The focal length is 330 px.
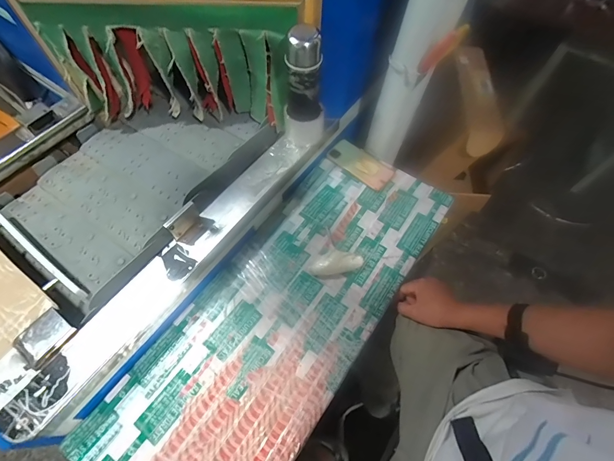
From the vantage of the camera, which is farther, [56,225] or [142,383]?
[56,225]

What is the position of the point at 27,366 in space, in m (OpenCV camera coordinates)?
(-0.439, 0.214, 0.520)

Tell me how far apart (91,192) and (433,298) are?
0.769m

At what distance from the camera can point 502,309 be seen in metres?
0.563

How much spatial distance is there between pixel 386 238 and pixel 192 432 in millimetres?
517

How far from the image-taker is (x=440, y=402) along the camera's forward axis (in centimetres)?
56.1

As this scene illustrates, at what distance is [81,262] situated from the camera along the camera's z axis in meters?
0.676

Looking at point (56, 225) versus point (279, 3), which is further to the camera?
point (56, 225)

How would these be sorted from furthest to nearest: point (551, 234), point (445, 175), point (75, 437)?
point (551, 234), point (445, 175), point (75, 437)

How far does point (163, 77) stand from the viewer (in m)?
0.716

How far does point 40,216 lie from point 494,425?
93.6cm

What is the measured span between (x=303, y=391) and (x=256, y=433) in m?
0.099

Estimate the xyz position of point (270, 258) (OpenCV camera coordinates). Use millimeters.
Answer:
(-77, 60, 702)

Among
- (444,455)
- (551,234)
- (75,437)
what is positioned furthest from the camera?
(551,234)

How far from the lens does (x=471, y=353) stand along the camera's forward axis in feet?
1.918

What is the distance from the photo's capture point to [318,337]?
625mm

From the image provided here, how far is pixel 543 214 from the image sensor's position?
1.728 metres

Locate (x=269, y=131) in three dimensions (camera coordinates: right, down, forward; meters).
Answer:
(-0.085, -0.225, 0.759)

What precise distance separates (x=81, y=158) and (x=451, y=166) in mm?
1026

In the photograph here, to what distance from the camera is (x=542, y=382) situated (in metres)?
0.552

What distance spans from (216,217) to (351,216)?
300 mm

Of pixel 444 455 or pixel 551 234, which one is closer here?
pixel 444 455

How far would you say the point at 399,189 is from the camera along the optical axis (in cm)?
80.9
